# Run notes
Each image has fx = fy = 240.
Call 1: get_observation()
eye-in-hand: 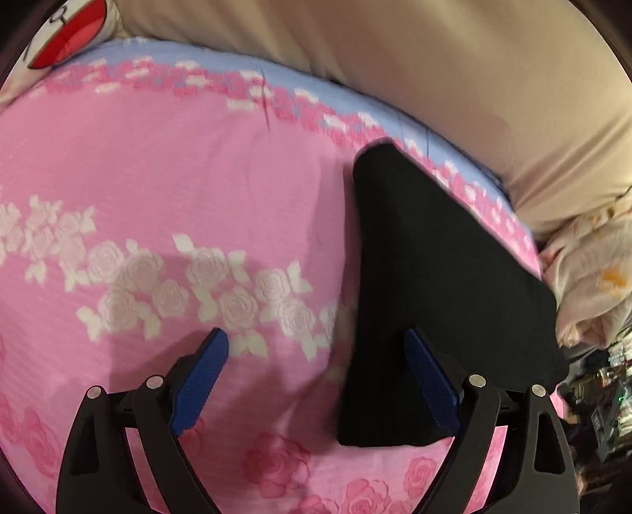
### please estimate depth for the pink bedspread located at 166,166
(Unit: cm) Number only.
14.2

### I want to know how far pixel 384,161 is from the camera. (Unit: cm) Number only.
19.2

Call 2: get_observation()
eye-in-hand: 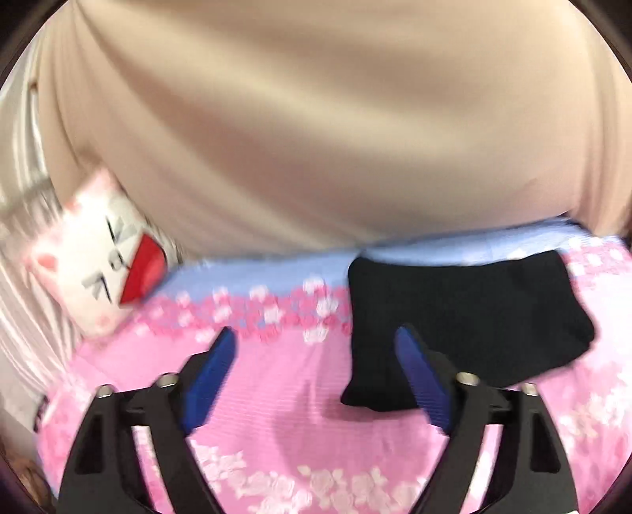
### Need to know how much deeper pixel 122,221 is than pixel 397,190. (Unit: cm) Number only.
9.9

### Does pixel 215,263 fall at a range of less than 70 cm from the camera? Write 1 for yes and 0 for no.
1

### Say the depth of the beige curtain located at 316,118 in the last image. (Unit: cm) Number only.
26.1

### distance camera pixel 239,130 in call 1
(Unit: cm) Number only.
19.1

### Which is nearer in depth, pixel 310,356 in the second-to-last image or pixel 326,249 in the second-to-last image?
pixel 310,356 in the second-to-last image

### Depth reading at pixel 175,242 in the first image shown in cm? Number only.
12.3

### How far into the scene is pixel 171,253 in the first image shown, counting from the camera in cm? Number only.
11.9

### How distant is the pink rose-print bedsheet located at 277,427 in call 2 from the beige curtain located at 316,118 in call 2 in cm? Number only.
36.6

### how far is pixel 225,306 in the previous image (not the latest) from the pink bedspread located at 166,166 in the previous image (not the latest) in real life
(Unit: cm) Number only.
11.4

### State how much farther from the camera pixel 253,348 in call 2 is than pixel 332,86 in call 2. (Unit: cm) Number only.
10.9

